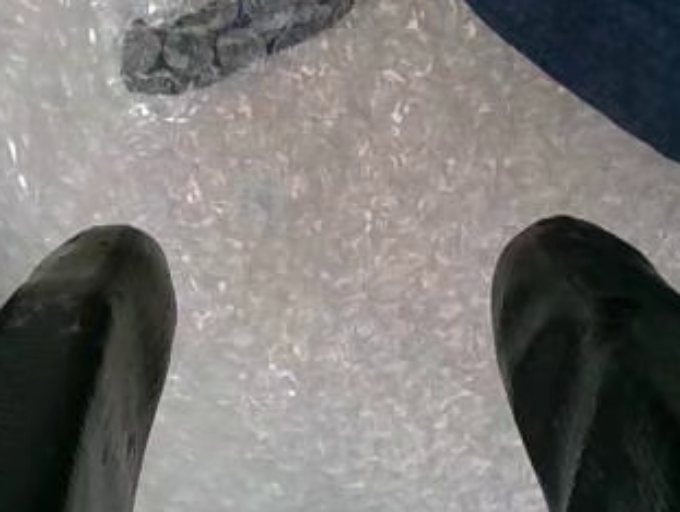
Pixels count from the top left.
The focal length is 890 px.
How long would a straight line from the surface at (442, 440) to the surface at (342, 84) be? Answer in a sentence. The surface at (442, 440) and the surface at (342, 84) are 10.7 cm apart.
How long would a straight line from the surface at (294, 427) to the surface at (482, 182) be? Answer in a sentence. The surface at (294, 427) and the surface at (482, 182) are 9.1 cm apart.
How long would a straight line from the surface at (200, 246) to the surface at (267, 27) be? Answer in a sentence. The surface at (200, 246) and the surface at (267, 27) are 5.9 cm apart.
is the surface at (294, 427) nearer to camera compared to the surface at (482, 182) no
